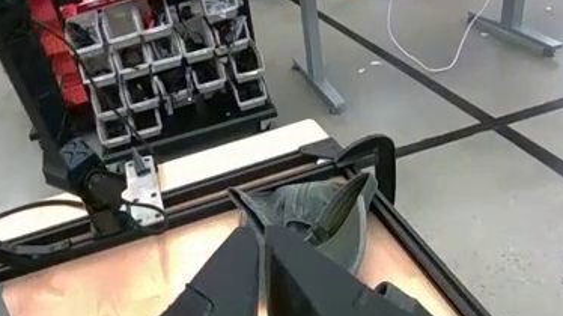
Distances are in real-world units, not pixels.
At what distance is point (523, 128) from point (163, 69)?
164.2 centimetres

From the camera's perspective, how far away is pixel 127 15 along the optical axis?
2.156 metres

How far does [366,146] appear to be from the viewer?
2.502 feet

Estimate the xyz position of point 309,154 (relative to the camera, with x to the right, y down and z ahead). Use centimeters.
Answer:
(4.1, -0.6, 79.6)

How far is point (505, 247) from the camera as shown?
1.736 meters

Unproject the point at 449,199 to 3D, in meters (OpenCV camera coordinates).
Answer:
(0.629, 0.159, 1.966)

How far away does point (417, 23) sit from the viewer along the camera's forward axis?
345.0cm

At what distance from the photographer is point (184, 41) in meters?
2.315

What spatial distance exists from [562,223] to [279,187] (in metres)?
1.426

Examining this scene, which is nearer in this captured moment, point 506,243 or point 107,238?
point 107,238

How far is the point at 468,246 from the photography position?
5.769 feet

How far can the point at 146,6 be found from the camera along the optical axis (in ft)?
7.149

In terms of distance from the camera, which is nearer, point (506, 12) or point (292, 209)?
point (292, 209)

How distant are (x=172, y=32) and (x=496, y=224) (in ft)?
5.138

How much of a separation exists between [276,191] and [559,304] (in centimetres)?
120.3

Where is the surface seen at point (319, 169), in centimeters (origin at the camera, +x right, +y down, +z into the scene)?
(5.5, 1.8, 76.8)

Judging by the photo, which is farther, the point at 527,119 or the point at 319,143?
the point at 527,119

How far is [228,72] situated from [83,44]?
0.718 m

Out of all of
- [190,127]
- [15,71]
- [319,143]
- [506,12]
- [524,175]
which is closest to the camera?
[15,71]

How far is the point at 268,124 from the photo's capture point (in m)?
2.632

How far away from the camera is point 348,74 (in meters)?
2.976

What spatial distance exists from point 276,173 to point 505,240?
4.129ft

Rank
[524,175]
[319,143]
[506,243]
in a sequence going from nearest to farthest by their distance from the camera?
[319,143]
[506,243]
[524,175]
